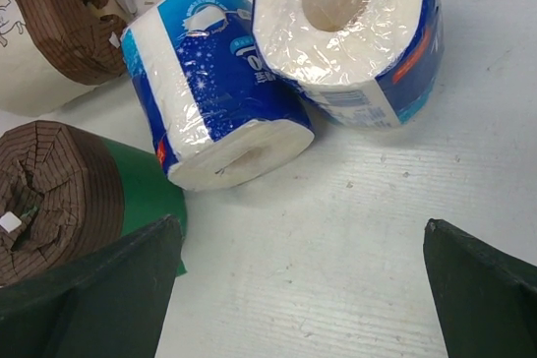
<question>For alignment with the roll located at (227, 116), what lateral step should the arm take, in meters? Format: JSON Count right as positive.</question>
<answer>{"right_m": -0.046}</answer>
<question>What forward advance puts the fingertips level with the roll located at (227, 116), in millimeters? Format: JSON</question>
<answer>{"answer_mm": 109}</answer>
